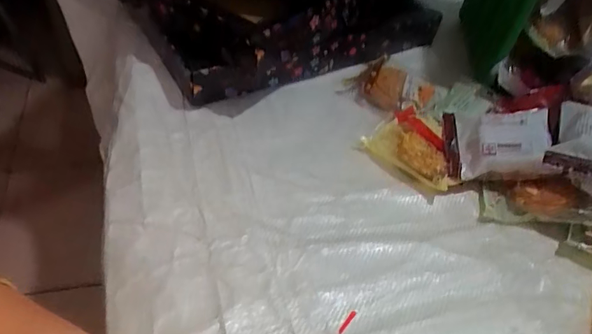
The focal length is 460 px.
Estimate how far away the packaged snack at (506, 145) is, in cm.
53.4
